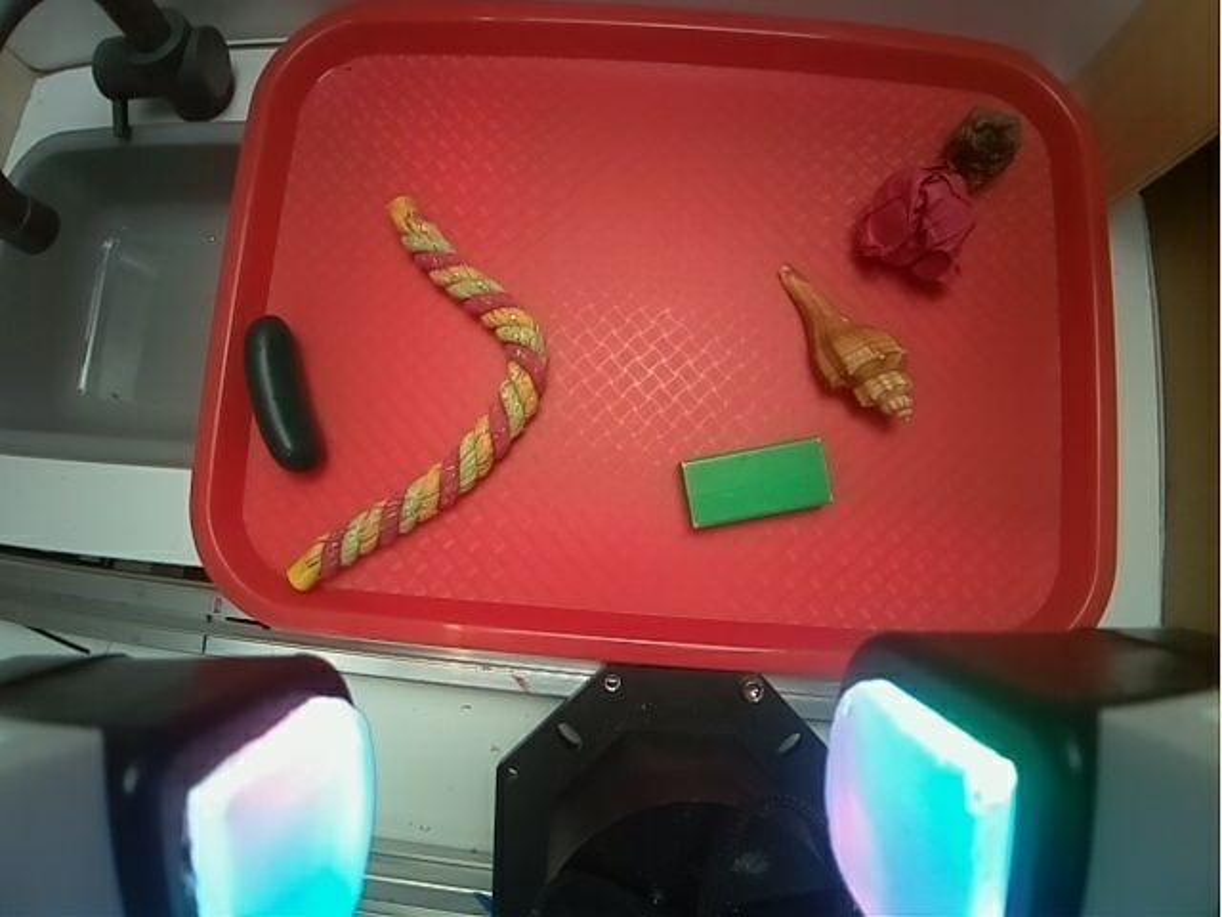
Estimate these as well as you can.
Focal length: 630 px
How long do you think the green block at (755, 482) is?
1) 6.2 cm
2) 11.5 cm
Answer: 1) 6.2 cm
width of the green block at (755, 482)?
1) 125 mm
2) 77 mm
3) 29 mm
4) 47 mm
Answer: 3) 29 mm
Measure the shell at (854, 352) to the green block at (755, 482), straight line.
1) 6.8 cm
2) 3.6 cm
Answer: 1) 6.8 cm
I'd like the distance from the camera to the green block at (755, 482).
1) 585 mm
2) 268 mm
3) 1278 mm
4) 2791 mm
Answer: 2) 268 mm
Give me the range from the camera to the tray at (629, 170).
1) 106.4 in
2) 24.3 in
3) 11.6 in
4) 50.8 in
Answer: 3) 11.6 in
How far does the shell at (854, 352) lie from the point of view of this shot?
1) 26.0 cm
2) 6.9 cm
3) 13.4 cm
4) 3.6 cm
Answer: 1) 26.0 cm
